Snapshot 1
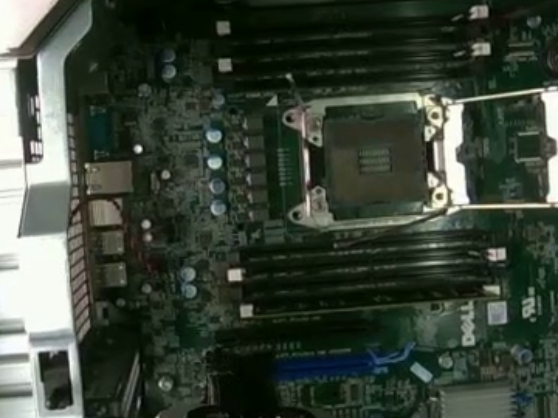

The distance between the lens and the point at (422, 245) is 0.365 m.
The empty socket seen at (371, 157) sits 0.359 m from the camera.
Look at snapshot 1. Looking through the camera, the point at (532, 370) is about 0.381 m away.
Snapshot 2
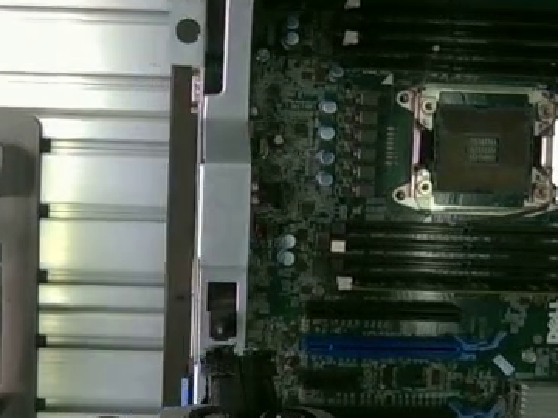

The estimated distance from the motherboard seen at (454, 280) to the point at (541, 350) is 0.069 m.
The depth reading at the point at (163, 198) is 0.363 m.
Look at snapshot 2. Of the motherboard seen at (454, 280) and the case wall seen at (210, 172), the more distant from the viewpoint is the motherboard.
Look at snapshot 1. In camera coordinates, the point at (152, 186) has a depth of 0.341 m.
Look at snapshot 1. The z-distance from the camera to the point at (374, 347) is 0.366 m.
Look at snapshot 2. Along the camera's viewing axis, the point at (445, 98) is 0.364 m out.
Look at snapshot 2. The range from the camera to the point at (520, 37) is 0.367 m.
